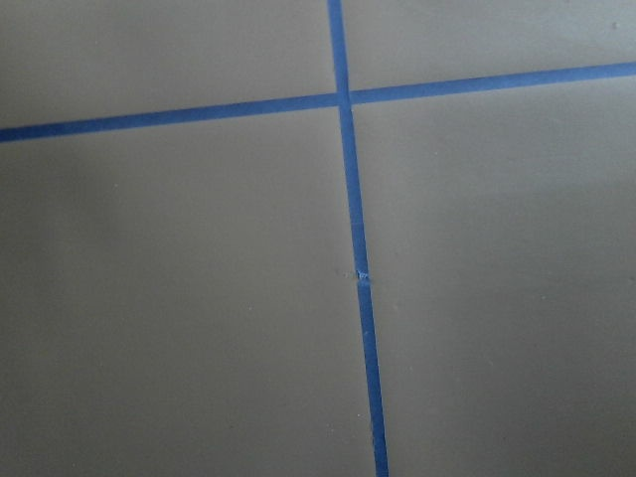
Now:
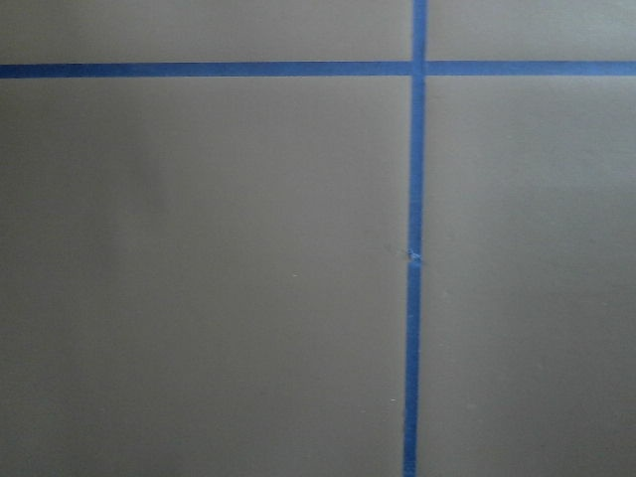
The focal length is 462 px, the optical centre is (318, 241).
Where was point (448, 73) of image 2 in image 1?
[372, 100]
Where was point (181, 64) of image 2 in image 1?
[114, 117]
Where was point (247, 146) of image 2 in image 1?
[189, 189]
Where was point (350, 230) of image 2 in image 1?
[298, 258]
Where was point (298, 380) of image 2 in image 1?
[266, 408]
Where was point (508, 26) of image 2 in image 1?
[422, 51]
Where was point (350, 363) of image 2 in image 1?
[314, 385]
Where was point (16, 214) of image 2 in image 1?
out of view
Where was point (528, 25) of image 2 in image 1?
[440, 48]
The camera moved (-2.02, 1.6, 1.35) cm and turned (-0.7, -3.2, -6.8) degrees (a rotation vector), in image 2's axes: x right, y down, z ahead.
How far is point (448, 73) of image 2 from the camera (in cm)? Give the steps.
Same point in image 1: (372, 100)
Lens distortion: small
Corrected for the turn = (372, 100) rotated by (0.7, 3.2, 6.8) degrees = (415, 102)
Shift in x = 415 − 448 = -33 px
Pixels from centre = 415 − 318 = 97 px
Depth = (focal length × move right − pixels from centre × move ahead) / shift = (462 × (-2.02) − 97 × 1.35) / (-33) = (-933.24 − 130.95) / (-33) = -1064.19 / (-33) = 32.2 cm
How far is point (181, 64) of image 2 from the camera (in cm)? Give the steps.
Same point in image 1: (114, 117)
Lens distortion: small
Corrected for the turn = (114, 117) rotated by (0.7, 3.2, 6.8) degrees = (159, 92)
Shift in y = 92 − 64 = 28 px
Pixels from centre = 92 − 241 = -149 px
Depth = (focal length × move down − pixels from centre × move ahead) / shift = (462 × 1.6 − (-149) × 1.35) / 28 = (739.2 − (-201.15)) / 28 = 940.35 / 28 = 33.6 cm
